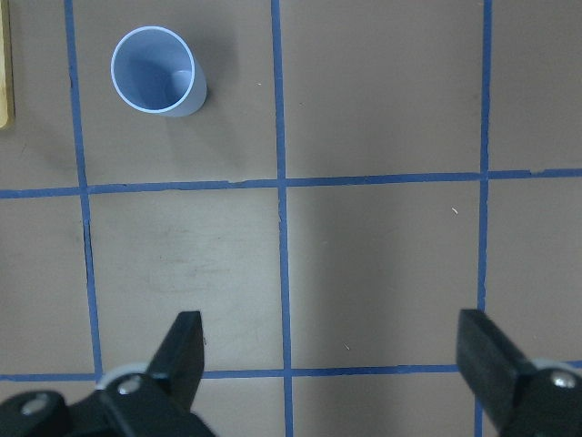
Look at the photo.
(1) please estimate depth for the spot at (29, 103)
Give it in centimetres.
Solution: 50.3 centimetres.
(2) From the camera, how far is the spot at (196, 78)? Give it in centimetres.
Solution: 41.8 centimetres.
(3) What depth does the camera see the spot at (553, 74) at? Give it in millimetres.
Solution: 488 millimetres.
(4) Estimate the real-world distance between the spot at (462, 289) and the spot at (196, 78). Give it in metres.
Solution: 0.388 metres.
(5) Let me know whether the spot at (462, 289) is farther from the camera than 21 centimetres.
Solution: Yes.
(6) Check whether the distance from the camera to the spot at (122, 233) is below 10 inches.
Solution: No.
